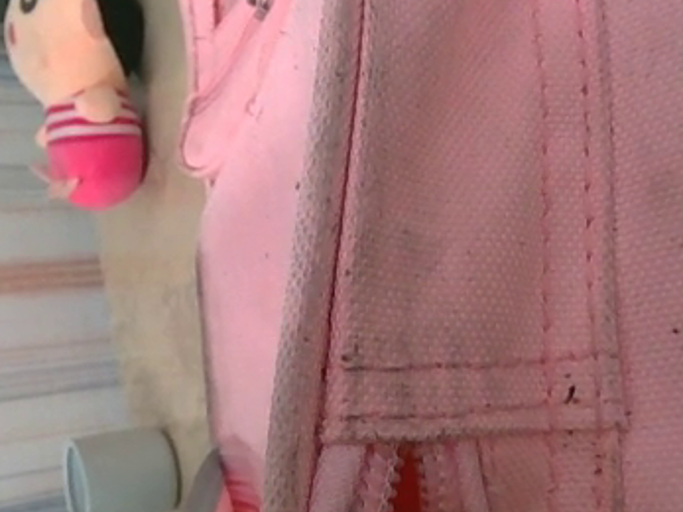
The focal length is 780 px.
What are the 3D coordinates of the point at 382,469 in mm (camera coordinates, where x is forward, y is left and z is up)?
(72, -4, -20)

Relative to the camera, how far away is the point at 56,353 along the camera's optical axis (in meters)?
0.747

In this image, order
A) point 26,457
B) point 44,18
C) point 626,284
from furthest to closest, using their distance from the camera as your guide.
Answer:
point 26,457 > point 44,18 > point 626,284

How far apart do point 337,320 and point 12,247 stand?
2.491ft

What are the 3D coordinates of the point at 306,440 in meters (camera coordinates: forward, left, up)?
(0.069, 0.003, -0.017)

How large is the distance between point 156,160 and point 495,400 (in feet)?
1.782

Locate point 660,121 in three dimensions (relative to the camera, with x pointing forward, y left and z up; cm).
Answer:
(9.7, -3.9, 1.6)

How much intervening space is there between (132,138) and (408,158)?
0.530 m

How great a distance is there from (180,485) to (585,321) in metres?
0.551

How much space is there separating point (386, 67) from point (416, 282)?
0.022 metres

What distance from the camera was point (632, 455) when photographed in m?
0.089

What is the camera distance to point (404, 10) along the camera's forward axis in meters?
0.084

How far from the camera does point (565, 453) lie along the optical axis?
0.285ft

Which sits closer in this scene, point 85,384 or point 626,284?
point 626,284

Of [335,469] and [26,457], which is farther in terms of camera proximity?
[26,457]

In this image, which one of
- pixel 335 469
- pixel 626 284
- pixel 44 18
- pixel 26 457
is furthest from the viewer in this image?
pixel 26 457

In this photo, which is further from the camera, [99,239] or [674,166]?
[99,239]

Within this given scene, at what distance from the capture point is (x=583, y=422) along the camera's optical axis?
8.8cm

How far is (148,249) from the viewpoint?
62.2 centimetres

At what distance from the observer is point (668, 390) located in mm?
90

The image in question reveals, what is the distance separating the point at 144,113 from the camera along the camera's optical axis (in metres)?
0.609

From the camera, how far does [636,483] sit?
0.088 m
